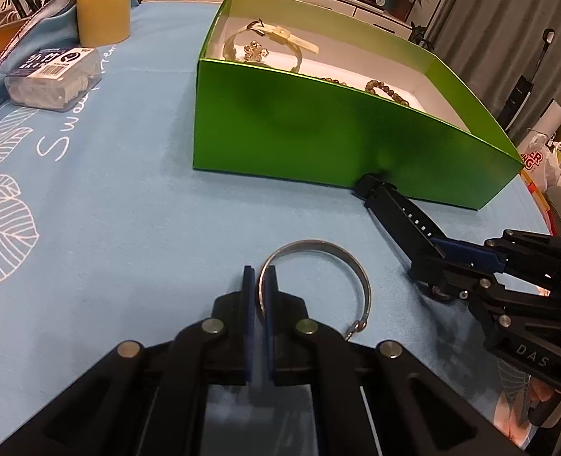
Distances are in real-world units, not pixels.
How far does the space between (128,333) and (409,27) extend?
2.541 metres

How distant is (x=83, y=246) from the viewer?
11.2cm

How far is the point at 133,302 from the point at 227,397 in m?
0.061

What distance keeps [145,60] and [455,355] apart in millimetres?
366

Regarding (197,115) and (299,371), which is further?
(197,115)

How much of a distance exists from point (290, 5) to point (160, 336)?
0.314m

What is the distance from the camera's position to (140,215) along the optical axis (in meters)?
0.131

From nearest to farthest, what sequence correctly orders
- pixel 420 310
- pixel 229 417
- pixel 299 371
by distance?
1. pixel 299 371
2. pixel 229 417
3. pixel 420 310

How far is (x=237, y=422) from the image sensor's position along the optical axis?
0.096 m

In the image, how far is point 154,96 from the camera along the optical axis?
0.598 feet

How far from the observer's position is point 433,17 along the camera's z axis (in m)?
1.699

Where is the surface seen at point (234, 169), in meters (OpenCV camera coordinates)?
(-0.028, -0.035, 0.159)

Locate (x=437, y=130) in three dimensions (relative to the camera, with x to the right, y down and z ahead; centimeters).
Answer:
(9.6, -5.6, 13.6)

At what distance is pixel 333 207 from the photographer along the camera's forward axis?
171mm

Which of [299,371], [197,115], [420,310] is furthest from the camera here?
[420,310]

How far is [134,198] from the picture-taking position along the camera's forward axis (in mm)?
135

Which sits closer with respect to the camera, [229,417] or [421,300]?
[229,417]

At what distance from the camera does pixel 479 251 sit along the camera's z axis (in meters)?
0.136

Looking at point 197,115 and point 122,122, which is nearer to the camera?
point 197,115

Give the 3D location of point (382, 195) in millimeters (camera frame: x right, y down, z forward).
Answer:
(67, -20, 166)

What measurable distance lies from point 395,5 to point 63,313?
263.5cm

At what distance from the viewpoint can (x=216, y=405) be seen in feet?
0.320

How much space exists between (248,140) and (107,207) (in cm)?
8.8
